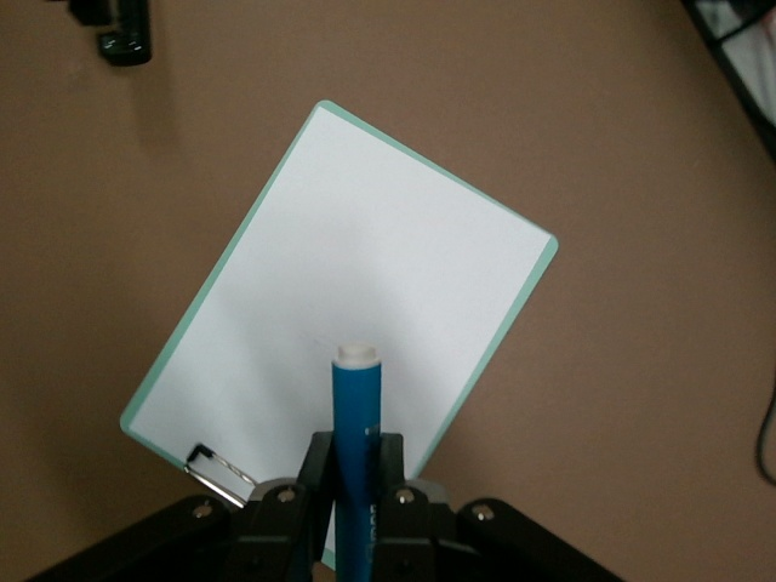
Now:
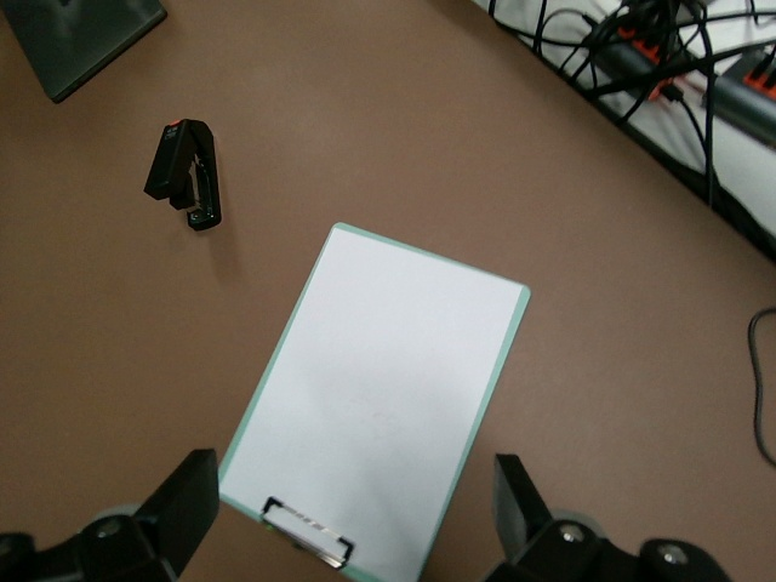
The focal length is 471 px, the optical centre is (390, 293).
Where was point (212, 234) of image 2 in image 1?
[137, 75]
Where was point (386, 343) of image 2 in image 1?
[369, 276]
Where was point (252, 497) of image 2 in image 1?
[175, 441]
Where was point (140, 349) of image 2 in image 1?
[17, 224]
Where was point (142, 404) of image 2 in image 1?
[20, 301]
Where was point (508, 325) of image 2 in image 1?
[524, 281]
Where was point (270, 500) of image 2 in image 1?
[198, 447]
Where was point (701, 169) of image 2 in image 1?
out of view
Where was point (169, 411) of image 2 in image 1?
[60, 316]
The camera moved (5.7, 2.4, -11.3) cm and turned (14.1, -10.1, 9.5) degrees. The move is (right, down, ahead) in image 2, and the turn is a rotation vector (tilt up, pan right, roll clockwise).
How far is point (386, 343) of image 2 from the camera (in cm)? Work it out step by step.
In image 1: (369, 276)
Lens distortion: small
Corrected for the turn = (369, 276) rotated by (-14.1, 10.1, -9.5) degrees = (460, 390)
Parallax in x = 460 - 386 = 74 px
Pixels from centre = 460 - 390 = 70 px
Depth = (focal length * move right - pixels from centre * move ahead) / parallax = (471 * 5.7 - 70 * (-11.3)) / 74 = (2684.7 - (-791)) / 74 = 3475.7 / 74 = 47.0 cm
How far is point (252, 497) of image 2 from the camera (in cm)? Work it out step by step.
In image 1: (175, 441)
Lens distortion: small
Corrected for the turn = (175, 441) rotated by (-14.1, 10.1, -9.5) degrees = (287, 598)
Parallax in y = 598 - 497 = 101 px
Pixels from centre = 598 - 293 = 305 px
Depth = (focal length * move down - pixels from centre * move ahead) / parallax = (471 * 2.4 - 305 * (-11.3)) / 101 = (1130.4 - (-3446.5)) / 101 = 4576.9 / 101 = 45.3 cm
